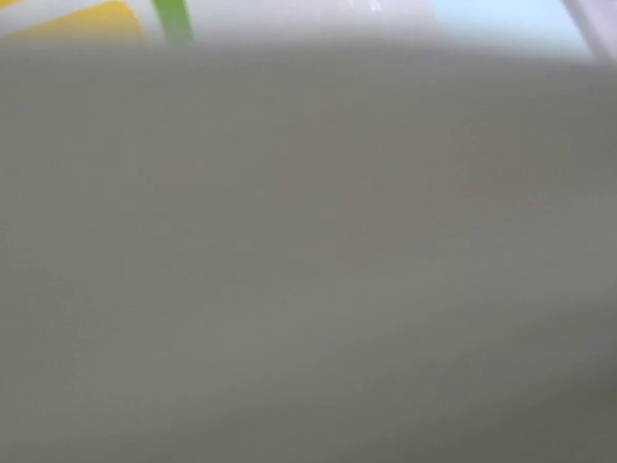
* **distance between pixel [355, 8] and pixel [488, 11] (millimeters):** 92
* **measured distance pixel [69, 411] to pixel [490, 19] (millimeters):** 302
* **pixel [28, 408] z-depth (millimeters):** 63
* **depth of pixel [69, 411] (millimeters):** 65
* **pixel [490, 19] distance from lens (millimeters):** 262
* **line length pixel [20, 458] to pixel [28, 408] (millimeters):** 8
